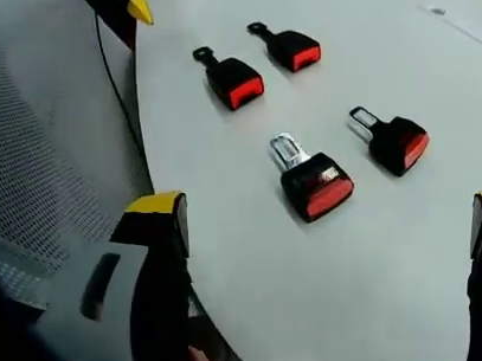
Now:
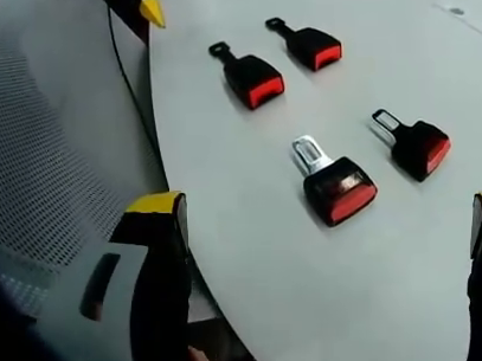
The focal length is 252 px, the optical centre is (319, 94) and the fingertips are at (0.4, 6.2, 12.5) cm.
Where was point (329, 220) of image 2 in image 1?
[307, 216]
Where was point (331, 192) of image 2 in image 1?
[308, 188]
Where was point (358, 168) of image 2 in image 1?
[334, 163]
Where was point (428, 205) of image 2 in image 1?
[407, 199]
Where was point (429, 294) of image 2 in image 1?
[413, 290]
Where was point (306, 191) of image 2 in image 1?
[283, 187]
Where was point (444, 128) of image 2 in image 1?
[421, 122]
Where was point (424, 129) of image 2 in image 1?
[401, 124]
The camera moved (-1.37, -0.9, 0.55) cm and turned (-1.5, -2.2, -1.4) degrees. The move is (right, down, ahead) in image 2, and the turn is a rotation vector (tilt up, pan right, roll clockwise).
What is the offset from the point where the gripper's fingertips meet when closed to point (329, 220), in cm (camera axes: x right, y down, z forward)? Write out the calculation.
In image 1: (307, 216)
Lens distortion: too large to triangulate
Estimated depth ≈ 19.4 cm
Right of the camera ≈ 0.9 cm
Down from the camera ≈ 10.8 cm
From the fingertips = (right, down, depth) - fingertips = (0.9, 10.8, 19.4) - (0.4, 6.2, 12.5) = (0.5, 4.6, 6.9) cm
Is that point where the fingertips would close? no
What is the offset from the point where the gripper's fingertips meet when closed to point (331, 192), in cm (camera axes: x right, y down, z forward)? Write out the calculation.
In image 1: (308, 188)
Lens distortion: too large to triangulate
Estimated depth ≈ 19.8 cm
Right of the camera ≈ 1.0 cm
Down from the camera ≈ 8.2 cm
From the fingertips = (right, down, depth) - fingertips = (1.0, 8.2, 19.8) - (0.4, 6.2, 12.5) = (0.6, 2.0, 7.3) cm
Is that point where the fingertips would close? no
